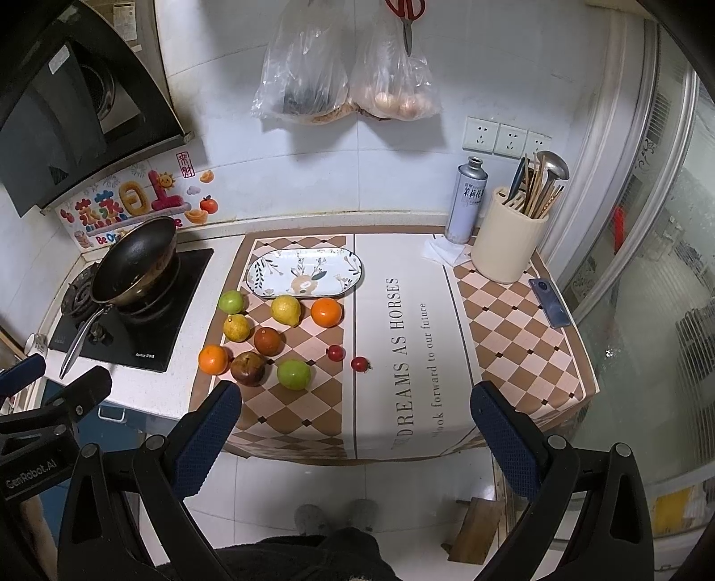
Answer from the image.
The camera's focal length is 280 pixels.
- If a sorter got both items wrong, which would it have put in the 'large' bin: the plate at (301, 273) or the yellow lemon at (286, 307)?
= the yellow lemon
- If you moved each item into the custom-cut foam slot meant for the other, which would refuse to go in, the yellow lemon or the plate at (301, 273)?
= the plate
